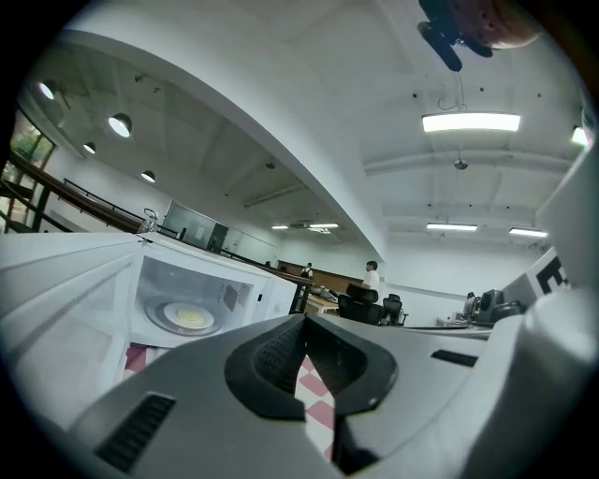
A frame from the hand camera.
Prompt: how far apart the plate located at (190, 318) and the spot at pixel (382, 209)
In m, please.
Response: roughly 4.35m

Prompt: how far apart the spot at pixel (182, 178) and the spot at pixel (343, 136)
In m, please.
Response: roughly 5.04m

Prompt: how far apart the spot at pixel (216, 158) and the spot at pixel (257, 134)
In m, please.
Response: roughly 3.18m

Prompt: how far apart the spot at pixel (379, 313) and the spot at pixel (235, 123)
In m, please.
Response: roughly 2.36m

